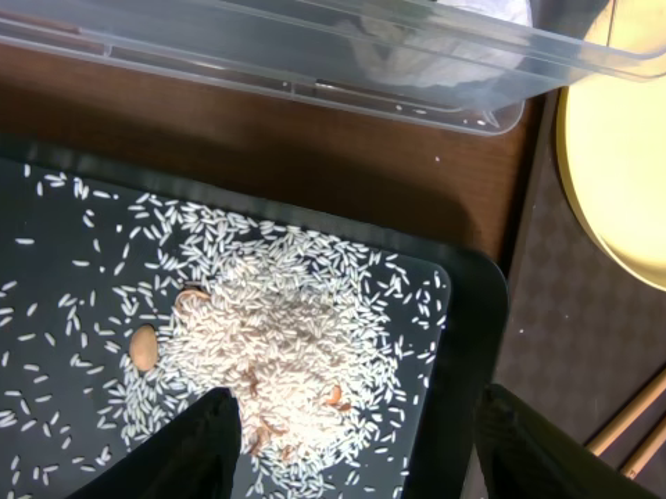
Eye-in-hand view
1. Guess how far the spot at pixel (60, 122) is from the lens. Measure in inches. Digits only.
7.9
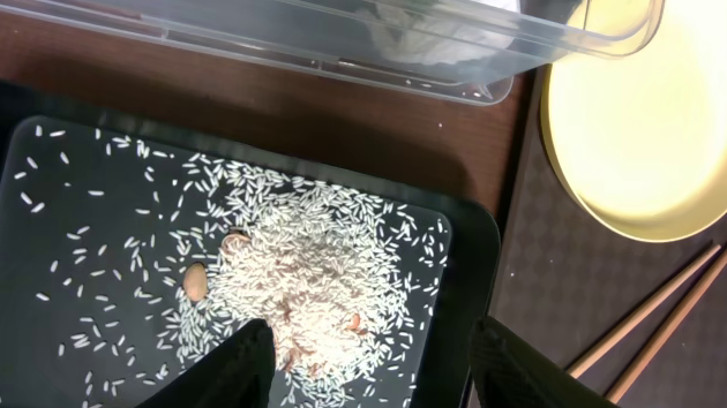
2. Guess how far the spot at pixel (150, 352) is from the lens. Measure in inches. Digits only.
8.1
